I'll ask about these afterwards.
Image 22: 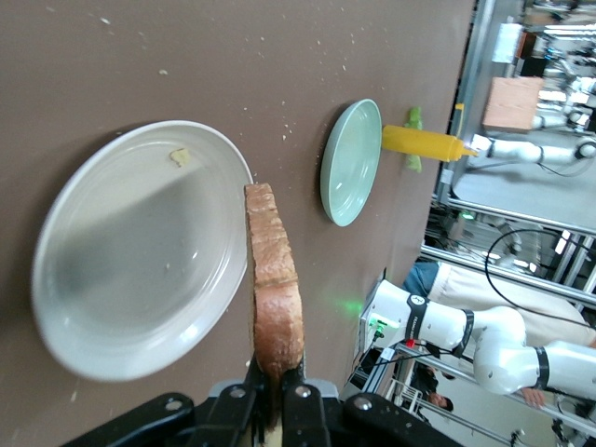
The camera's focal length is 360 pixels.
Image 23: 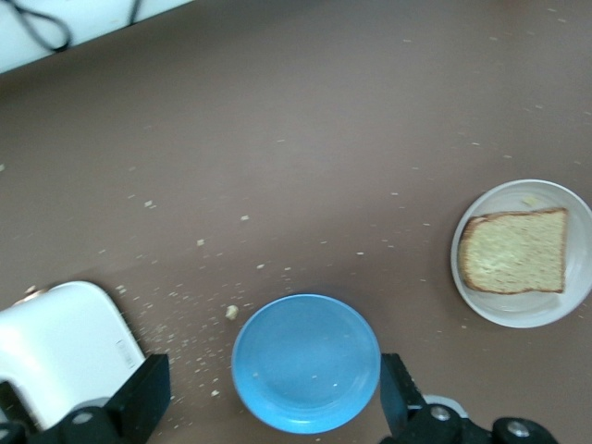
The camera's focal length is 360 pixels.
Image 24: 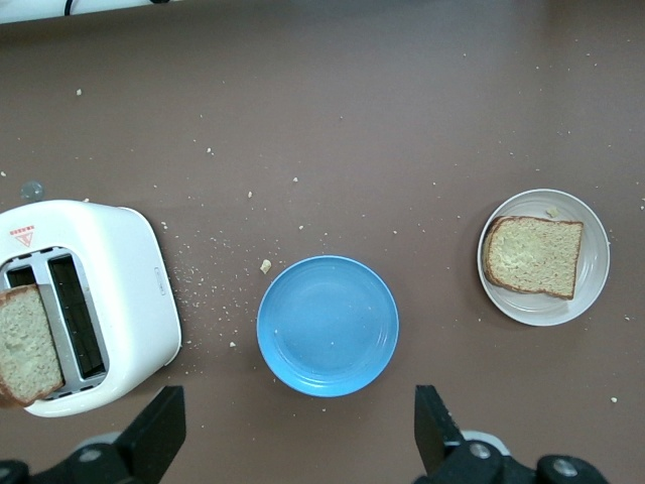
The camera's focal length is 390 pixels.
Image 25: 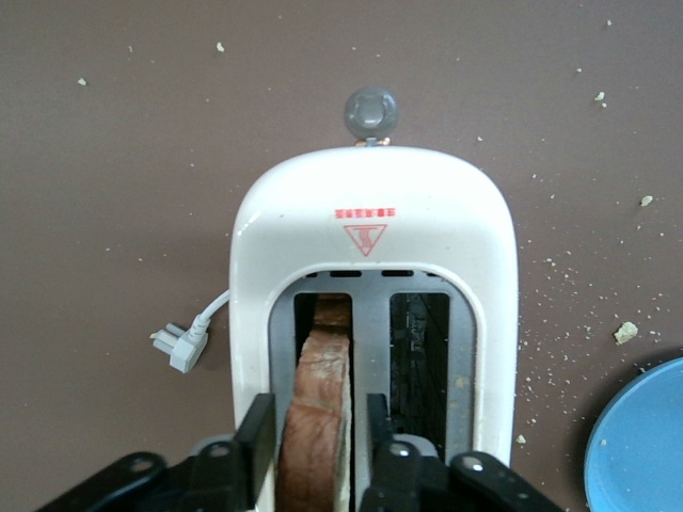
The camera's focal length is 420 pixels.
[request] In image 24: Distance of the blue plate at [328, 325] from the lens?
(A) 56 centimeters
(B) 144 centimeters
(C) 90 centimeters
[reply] A
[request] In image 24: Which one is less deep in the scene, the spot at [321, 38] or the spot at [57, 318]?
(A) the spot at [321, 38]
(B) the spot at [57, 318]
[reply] B
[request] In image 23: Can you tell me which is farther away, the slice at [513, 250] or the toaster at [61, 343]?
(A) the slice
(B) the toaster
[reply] A
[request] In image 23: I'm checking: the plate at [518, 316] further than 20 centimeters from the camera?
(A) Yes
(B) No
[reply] A
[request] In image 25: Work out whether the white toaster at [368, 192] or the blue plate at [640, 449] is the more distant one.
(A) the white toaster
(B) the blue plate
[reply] B
